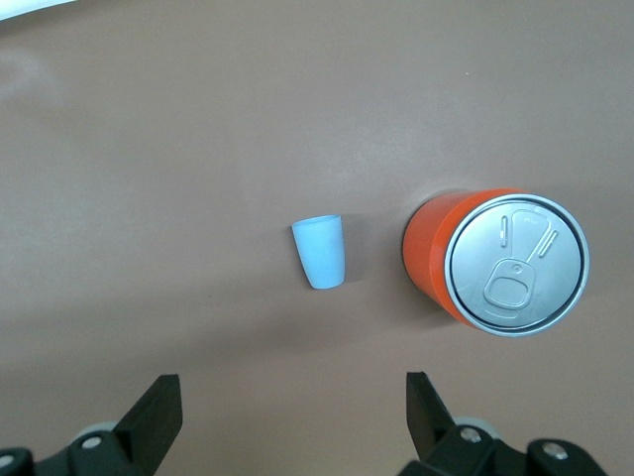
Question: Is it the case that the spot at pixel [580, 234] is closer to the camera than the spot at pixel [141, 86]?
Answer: Yes

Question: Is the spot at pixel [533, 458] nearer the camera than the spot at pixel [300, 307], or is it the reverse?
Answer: spot at pixel [533, 458]

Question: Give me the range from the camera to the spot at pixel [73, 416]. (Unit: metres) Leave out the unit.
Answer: 0.681

